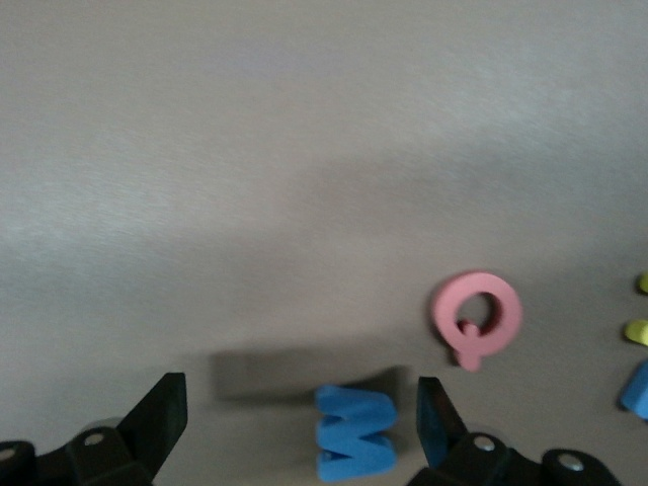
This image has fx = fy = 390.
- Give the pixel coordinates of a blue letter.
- (353, 433)
